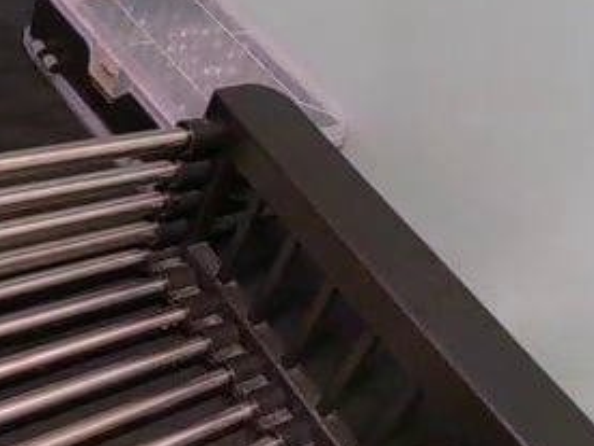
Of the surface at (575, 423) and the surface at (222, 304), is the latter farther from the camera?
Answer: yes
Of the surface at (532, 82) and the surface at (392, 145), is the latter farther from the camera?
Answer: yes
Of the surface at (481, 212) and the surface at (293, 263), is the latter farther from the camera?
Answer: no
